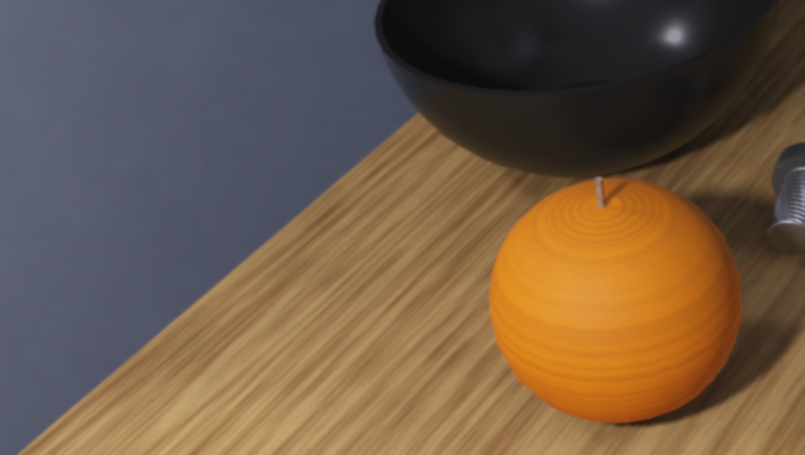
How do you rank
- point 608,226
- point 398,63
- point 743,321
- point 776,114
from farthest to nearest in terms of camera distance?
point 776,114, point 398,63, point 743,321, point 608,226

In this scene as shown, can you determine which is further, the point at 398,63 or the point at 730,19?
the point at 730,19

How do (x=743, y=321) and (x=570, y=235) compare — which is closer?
(x=570, y=235)

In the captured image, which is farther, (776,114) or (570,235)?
(776,114)

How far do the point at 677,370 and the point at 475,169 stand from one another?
19.5 centimetres

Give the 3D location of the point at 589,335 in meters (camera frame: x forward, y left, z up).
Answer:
(0.412, -0.055, -0.032)

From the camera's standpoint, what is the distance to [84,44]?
0.915 meters

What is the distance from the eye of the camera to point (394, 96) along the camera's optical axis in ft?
3.903

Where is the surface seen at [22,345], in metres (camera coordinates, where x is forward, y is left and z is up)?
(0.932, 0.252, -0.078)

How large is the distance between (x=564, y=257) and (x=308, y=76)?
0.701 meters

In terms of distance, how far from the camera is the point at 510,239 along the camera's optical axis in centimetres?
44.3

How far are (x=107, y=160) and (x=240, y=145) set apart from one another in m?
0.128

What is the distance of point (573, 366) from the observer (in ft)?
1.370

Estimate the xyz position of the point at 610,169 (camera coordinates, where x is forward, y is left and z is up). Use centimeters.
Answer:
(54.4, -8.1, 2.3)

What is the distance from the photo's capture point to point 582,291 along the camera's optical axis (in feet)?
1.353

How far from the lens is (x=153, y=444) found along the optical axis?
1.605 feet

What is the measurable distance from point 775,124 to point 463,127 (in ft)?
0.452

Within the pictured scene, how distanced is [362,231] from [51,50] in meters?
0.402

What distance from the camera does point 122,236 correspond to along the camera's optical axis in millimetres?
981

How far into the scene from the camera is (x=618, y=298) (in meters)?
0.410

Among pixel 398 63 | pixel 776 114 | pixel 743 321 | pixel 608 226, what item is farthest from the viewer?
pixel 776 114

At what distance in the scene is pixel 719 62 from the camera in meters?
0.509

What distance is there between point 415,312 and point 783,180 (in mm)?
146
